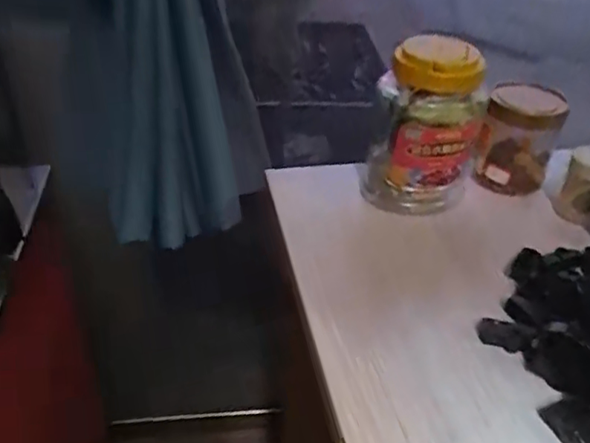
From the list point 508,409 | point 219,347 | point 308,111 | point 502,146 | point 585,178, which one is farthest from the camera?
point 308,111

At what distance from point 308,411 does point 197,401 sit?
0.25m

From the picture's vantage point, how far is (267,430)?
123.6 cm

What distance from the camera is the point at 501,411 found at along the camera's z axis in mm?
432

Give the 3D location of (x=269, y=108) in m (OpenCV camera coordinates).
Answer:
(-0.052, -0.229, 1.179)

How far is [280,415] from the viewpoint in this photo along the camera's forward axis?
1242 mm

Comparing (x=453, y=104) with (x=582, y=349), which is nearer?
(x=582, y=349)

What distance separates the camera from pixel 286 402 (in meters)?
1.23

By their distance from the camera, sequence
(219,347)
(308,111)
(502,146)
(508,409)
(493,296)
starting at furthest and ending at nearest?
(308,111)
(219,347)
(502,146)
(493,296)
(508,409)

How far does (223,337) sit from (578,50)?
30.20 inches

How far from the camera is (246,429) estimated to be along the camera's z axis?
1266 millimetres

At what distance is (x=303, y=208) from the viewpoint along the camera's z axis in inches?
28.99

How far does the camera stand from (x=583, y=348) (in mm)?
461

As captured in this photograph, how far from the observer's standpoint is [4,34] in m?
0.52

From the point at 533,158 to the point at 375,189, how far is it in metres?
0.19

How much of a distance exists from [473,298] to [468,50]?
9.63 inches

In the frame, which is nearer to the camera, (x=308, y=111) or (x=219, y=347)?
(x=219, y=347)

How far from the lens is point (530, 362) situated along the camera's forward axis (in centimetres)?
46.7

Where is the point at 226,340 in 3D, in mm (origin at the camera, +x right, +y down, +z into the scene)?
(-119, 206, 1015)

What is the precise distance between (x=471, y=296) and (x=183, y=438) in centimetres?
93.2

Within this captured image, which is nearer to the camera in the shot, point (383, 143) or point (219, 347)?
point (383, 143)

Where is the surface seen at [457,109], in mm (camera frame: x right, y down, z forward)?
(157, -108, 564)

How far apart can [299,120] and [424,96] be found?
65.2 centimetres
